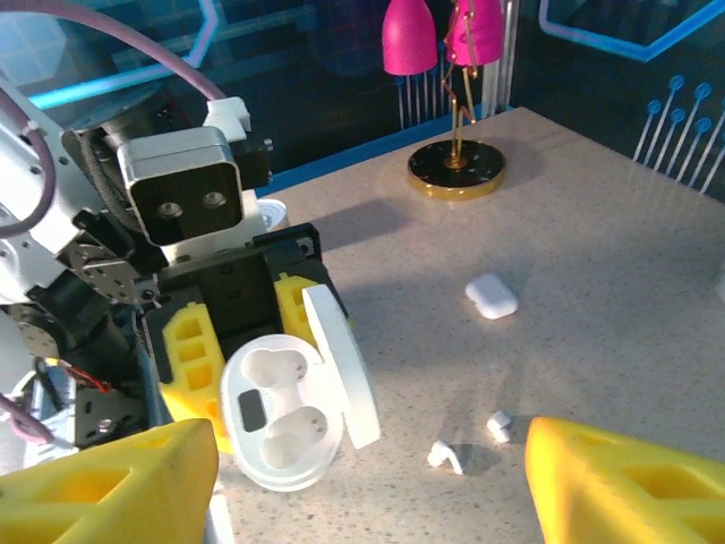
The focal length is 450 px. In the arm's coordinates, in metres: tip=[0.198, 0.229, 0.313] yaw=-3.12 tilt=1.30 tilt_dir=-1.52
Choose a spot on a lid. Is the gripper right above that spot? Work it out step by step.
Lid: pixel (338, 348)
Where the gripper would land: below the picture
Gap right in the picture ≈ -0.012 m
Gap up in the picture ≈ 0.042 m
Picture right, in the arm's axes = (cos(yaw), sin(yaw)) = (cos(-3.12), sin(-3.12)) = (-1.000, -0.022)
Picture up, in the arm's axes = (-sin(yaw), cos(yaw)) = (0.022, -1.000)
Move = gap right · picture right + gap up · picture up = -0.012 · (-1.000, -0.022) + 0.042 · (0.022, -1.000) = (0.013, -0.042) m
Target = tip + move = (0.198, 0.229) + (0.013, -0.042) = (0.211, 0.187) m
Length of the move = √(0.013² + (-0.042)²) = 0.044 m
Lined up (within 0.02 m)? 0.044 ≥ 0.02, so no
